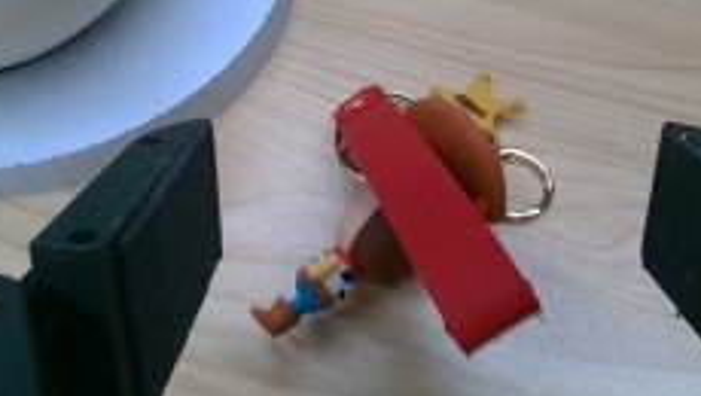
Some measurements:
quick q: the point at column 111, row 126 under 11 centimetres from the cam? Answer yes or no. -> no
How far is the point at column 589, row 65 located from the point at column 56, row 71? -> 17 centimetres
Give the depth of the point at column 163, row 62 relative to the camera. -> 20 centimetres
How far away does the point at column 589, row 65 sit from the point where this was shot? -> 22 centimetres
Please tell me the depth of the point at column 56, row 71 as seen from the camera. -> 20 centimetres
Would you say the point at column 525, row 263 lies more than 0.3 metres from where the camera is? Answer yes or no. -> no
